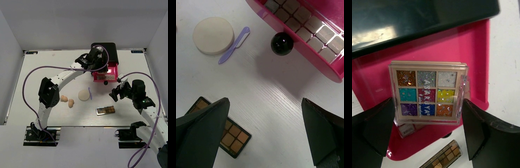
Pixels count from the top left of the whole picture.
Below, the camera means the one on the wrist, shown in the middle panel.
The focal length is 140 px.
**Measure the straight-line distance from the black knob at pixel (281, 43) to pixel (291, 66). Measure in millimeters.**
Around 123 millimeters

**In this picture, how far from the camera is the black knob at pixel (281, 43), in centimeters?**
Around 17.8 centimeters

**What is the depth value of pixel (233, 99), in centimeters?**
Around 28.5 centimeters

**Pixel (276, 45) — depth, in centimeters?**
Around 18.1 centimeters

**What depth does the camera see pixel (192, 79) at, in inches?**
Around 11.8 inches

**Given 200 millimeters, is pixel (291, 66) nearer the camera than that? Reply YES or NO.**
NO

